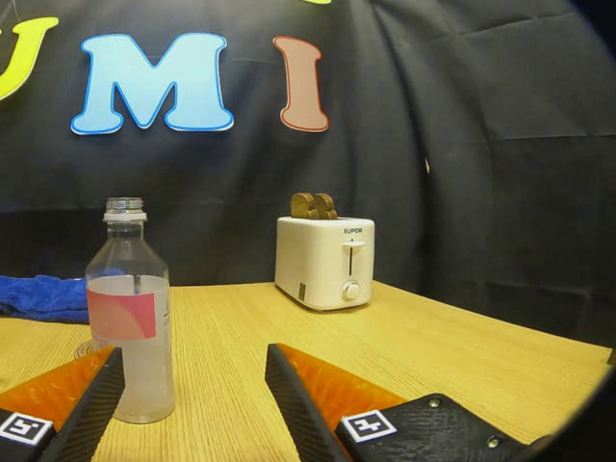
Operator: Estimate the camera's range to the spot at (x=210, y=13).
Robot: 23.5 in
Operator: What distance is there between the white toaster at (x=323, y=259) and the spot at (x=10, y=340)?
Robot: 18.0 in
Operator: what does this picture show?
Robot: a gripper's view of a wooden table with a bottle, a toaster and a blue cloth in front of a black backdrop with big letters.
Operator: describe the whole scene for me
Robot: a gripper with black and orange fingers is reaching over a light wooden table, with a clear plastic bottle between its fingers. farther back there's a white toaster with bread sticking out of the top, and a blue cloth lies off to the left. behind it all hangs a black backdrop with colorful letters on it.
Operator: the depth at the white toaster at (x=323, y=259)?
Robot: 18.5 in
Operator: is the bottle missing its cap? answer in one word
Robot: yes
